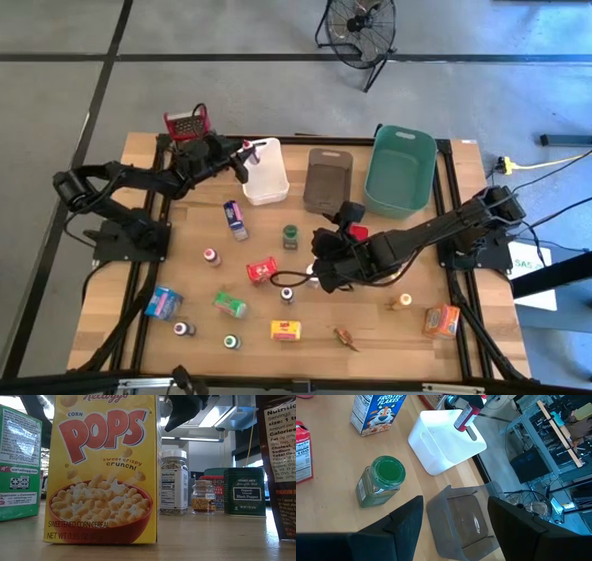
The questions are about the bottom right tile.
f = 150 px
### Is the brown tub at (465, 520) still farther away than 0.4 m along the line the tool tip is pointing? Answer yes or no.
no

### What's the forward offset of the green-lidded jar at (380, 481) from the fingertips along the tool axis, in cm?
7.2 cm

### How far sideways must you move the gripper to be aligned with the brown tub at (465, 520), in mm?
right 44 mm

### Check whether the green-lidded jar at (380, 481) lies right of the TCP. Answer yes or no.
no

